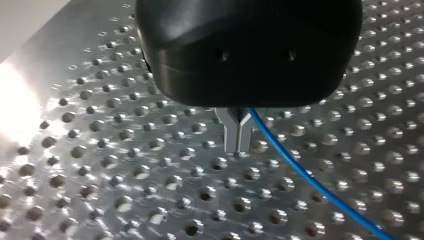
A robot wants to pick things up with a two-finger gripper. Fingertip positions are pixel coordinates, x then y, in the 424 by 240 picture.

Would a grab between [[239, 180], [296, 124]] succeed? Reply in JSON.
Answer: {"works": true}

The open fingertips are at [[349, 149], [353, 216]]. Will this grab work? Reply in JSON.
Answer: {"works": false, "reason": "slips"}

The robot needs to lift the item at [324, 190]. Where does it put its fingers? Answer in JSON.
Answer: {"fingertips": [[248, 133], [372, 224]]}

